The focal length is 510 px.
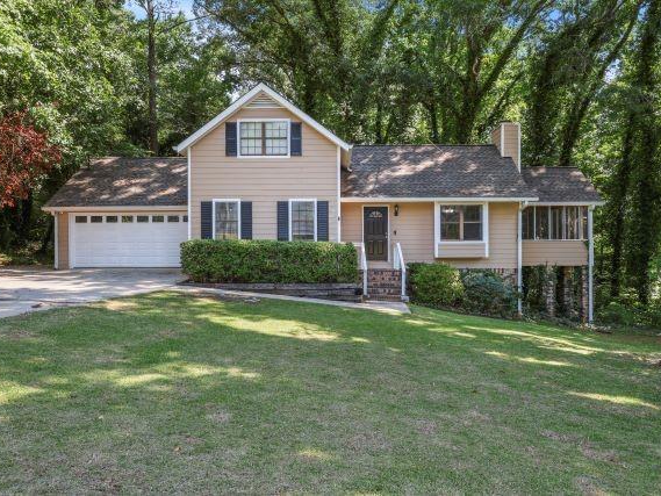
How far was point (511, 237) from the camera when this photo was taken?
16.5 metres

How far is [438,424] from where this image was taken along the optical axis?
457 centimetres

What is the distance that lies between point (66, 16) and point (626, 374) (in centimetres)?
1951

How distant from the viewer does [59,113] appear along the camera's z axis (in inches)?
670

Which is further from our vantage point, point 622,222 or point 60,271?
point 622,222

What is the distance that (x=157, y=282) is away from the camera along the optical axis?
14122 millimetres

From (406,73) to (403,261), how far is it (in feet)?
37.0

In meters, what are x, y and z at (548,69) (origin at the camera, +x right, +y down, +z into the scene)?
(9.63, -7.89, 22.18)

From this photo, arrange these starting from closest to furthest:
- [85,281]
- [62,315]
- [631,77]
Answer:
[62,315] < [85,281] < [631,77]

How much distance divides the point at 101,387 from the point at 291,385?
190 centimetres

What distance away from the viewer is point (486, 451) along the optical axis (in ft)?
13.2

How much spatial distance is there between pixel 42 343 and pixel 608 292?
23.4 metres

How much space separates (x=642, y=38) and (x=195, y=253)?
20106 mm

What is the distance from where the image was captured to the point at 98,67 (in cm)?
1900

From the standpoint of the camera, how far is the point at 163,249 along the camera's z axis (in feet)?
60.5

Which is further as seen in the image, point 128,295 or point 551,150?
point 551,150

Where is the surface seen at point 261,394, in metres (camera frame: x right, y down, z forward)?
(-0.69, 1.48, 5.13)

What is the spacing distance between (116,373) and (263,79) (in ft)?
77.1

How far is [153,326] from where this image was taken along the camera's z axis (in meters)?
8.18

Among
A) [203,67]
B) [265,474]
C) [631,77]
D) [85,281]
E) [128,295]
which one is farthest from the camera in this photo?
[203,67]

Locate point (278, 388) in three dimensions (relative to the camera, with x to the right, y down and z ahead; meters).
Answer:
(-0.55, 1.49, 5.37)

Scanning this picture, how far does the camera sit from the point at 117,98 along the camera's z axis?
20685 mm

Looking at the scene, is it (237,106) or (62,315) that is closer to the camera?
(62,315)
